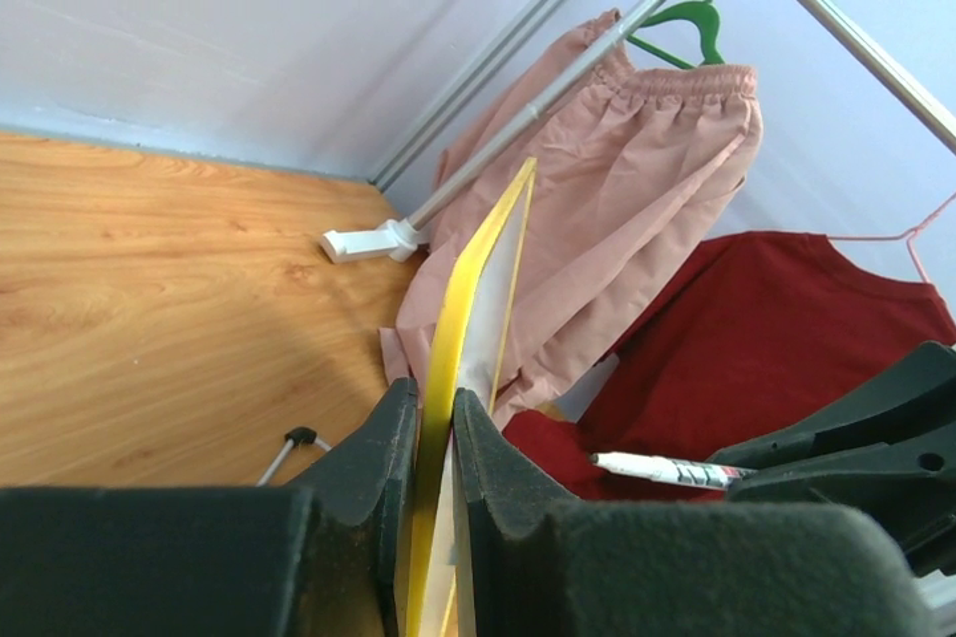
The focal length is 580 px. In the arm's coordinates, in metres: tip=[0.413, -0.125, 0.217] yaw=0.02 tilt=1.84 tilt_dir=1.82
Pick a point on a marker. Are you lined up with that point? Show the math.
Marker: pixel (663, 470)
Where the gripper would land, going straight down: below the image
Offset right in the image ≈ 0.120 m
Offset up in the image ≈ 0.053 m
Image right, in the arm's axes = (cos(yaw), sin(yaw)) = (cos(0.02), sin(0.02)) = (1.000, 0.020)
Image up, in the arm's axes = (-sin(yaw), cos(yaw)) = (-0.020, 1.000)
Move = offset right × image right + offset up × image up = 0.120 × (1.000, 0.020) + 0.053 × (-0.020, 1.000) = (0.119, 0.055) m
New position = tip + move = (0.413, -0.125) + (0.119, 0.055) = (0.532, -0.070) m
Length of the move = √(0.119² + 0.055²) = 0.131 m
Lined up (within 0.02 m)? 0.131 ≥ 0.02, so no
